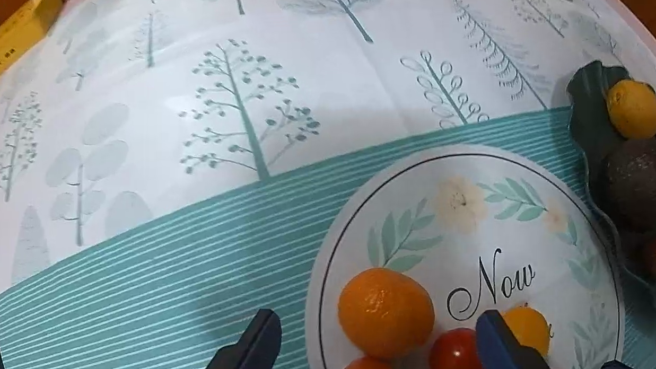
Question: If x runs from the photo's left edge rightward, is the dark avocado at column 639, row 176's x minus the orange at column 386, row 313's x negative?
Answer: no

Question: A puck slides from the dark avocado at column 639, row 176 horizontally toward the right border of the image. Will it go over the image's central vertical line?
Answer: no

